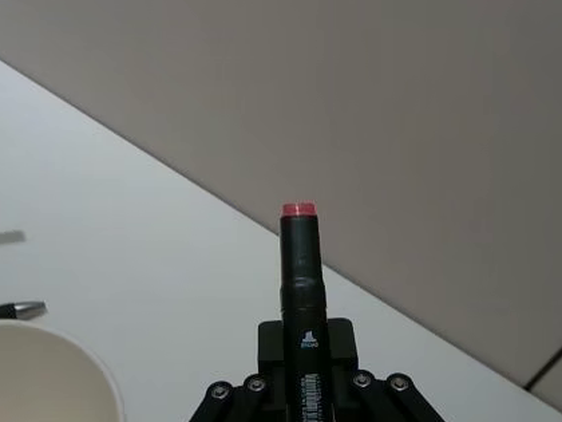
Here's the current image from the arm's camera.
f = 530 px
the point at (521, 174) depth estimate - 30.1 centimeters
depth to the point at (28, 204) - 40.6 centimeters
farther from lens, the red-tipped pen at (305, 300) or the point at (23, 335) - The point at (23, 335)
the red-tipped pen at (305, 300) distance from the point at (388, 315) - 25.5 centimeters
